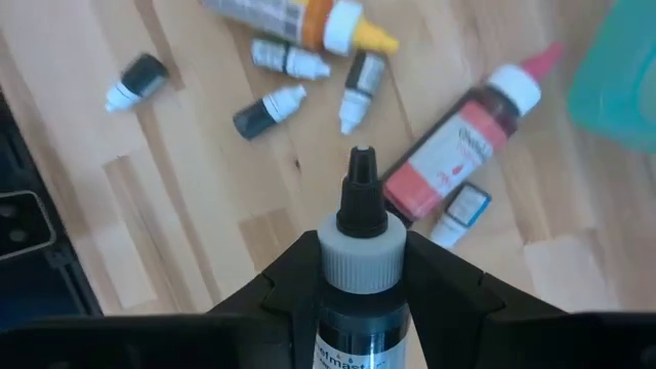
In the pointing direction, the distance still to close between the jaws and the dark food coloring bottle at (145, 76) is 13.2 cm.
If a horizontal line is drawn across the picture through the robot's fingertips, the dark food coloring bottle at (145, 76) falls above it.
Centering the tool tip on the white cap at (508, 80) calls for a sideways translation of 8.3 cm to the right.
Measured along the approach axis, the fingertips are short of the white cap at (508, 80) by 8.5 cm.
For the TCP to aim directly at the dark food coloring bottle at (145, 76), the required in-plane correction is 13.1 cm to the left and 4.7 cm up.
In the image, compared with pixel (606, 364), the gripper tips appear higher.
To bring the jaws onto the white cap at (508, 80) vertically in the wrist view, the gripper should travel 4.7 cm up.
